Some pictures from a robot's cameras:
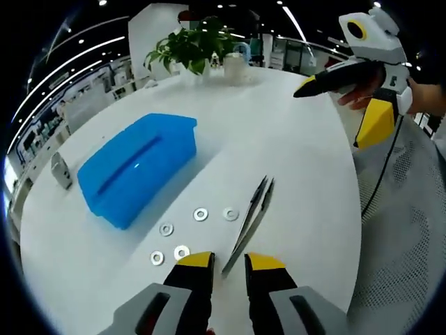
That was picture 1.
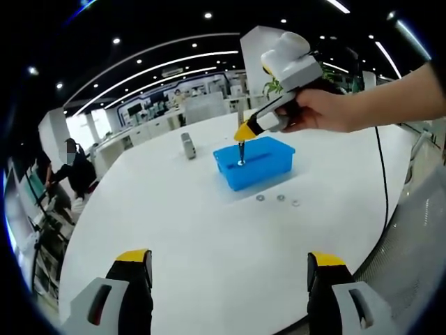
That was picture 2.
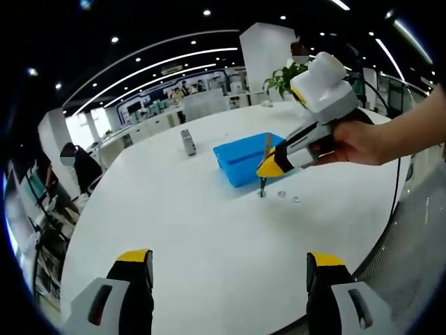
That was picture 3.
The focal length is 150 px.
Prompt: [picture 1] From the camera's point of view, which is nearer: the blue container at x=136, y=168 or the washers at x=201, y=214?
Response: blue container

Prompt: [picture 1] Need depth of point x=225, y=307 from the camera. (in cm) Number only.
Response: 9.2

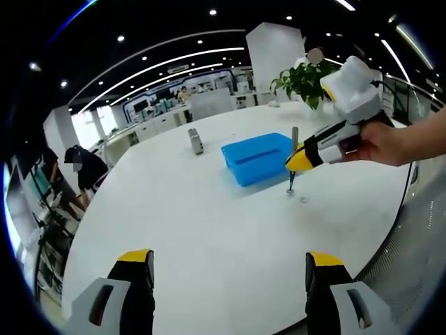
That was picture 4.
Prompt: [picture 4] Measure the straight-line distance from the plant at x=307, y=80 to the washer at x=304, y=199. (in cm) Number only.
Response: 59.7

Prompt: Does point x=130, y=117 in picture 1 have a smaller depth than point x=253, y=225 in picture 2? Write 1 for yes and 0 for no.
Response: 0

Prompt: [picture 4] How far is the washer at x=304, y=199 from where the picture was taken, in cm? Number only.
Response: 24.8

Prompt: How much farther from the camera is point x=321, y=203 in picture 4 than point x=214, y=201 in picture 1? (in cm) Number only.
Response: 6.6

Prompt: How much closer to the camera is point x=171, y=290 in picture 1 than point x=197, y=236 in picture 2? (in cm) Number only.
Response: 18.3

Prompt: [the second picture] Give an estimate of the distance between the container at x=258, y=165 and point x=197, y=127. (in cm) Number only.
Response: 71.1

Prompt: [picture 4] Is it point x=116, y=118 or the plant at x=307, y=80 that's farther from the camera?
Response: point x=116, y=118

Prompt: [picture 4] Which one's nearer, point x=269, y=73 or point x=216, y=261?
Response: point x=216, y=261

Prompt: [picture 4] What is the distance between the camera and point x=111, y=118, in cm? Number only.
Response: 390.7

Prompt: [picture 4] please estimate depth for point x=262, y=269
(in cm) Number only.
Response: 16.8

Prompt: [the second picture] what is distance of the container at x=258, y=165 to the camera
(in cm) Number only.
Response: 29.8

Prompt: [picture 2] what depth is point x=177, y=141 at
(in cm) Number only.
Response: 72.3

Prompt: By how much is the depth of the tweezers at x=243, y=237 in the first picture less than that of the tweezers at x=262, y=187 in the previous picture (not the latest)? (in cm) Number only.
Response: 13.4

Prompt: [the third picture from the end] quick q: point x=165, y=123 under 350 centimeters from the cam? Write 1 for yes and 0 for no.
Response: 1

